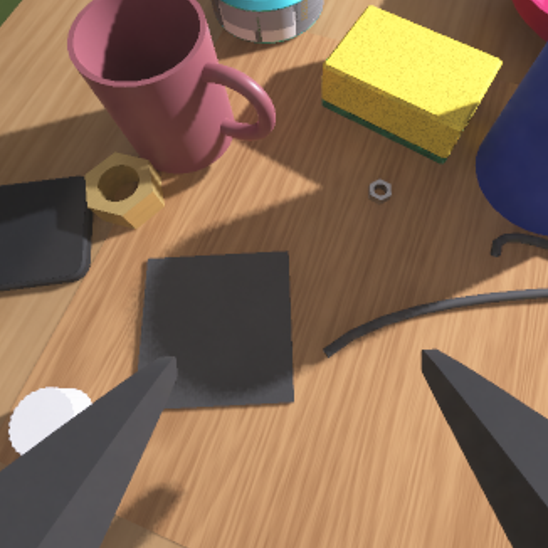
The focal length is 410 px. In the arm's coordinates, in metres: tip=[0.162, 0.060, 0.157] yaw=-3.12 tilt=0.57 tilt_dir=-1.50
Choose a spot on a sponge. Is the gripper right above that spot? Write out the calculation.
Sponge: at (405, 83)
Going straight down, the gripper lands at: (303, 371)
Gap right in the image: about 0.065 m
Gap up in the image: about 0.159 m
Image right, in the arm's axes = (cos(yaw), sin(yaw)) = (cos(-3.12), sin(-3.12)) = (-1.000, -0.022)
Image up, in the arm's axes = (-sin(yaw), cos(yaw)) = (0.022, -1.000)
Move = gap right * image right + gap up * image up = 0.065 * (-1.000, -0.022) + 0.159 * (0.022, -1.000) = (-0.062, -0.160) m
Goal = tip + move = (0.162, 0.060) + (-0.062, -0.160) = (0.100, -0.100) m
Length of the move = sqrt((-0.062)^2 + (-0.160)^2) = 0.172 m
Lined up (within 0.02 m)? 0.172 >= 0.02, so no
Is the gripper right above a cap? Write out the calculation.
Cap: at (44, 416)
Going straight down, the gripper lands at: (303, 371)
Gap right in the image: about -0.126 m
Gap up in the image: about -0.018 m
Image right, in the arm's axes = (cos(yaw), sin(yaw)) = (cos(-3.12), sin(-3.12)) = (-1.000, -0.022)
Image up, in the arm's axes = (-sin(yaw), cos(yaw)) = (0.022, -1.000)
Move = gap right * image right + gap up * image up = -0.126 * (-1.000, -0.022) + (-0.018) * (0.022, -1.000) = (0.126, 0.021) m
Goal = tip + move = (0.162, 0.060) + (0.126, 0.021) = (0.288, 0.081) m
Length of the move = sqrt(0.126^2 + 0.021^2) = 0.128 m
Lined up (within 0.02 m)? 0.128 >= 0.02, so no
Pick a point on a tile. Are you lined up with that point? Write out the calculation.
Tile: at (221, 326)
Going straight down, the gripper lands at: (303, 371)
Gap right in the image: about -0.045 m
Gap up in the image: about 0.025 m
Image right, in the arm's axes = (cos(yaw), sin(yaw)) = (cos(-3.12), sin(-3.12)) = (-1.000, -0.022)
Image up, in the arm's axes = (-sin(yaw), cos(yaw)) = (0.022, -1.000)
Move = gap right * image right + gap up * image up = -0.045 * (-1.000, -0.022) + 0.025 * (0.022, -1.000) = (0.046, -0.024) m
Goal = tip + move = (0.162, 0.060) + (0.046, -0.024) = (0.208, 0.036) m
Length of the move = sqrt(0.046^2 + (-0.024)^2) = 0.052 m
Lined up (within 0.02 m)? 0.052 >= 0.02, so no
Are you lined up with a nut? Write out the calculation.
Nut: at (382, 187)
Going straight down, the gripper lands at: (303, 371)
Gap right in the image: about 0.052 m
Gap up in the image: about 0.109 m
Image right, in the arm's axes = (cos(yaw), sin(yaw)) = (cos(-3.12), sin(-3.12)) = (-1.000, -0.022)
Image up, in the arm's axes = (-sin(yaw), cos(yaw)) = (0.022, -1.000)
Move = gap right * image right + gap up * image up = 0.052 * (-1.000, -0.022) + 0.109 * (0.022, -1.000) = (-0.050, -0.110) m
Goal = tip + move = (0.162, 0.060) + (-0.050, -0.110) = (0.112, -0.050) m
Length of the move = sqrt((-0.050)^2 + (-0.110)^2) = 0.121 m
Lined up (within 0.02 m)? 0.121 >= 0.02, so no
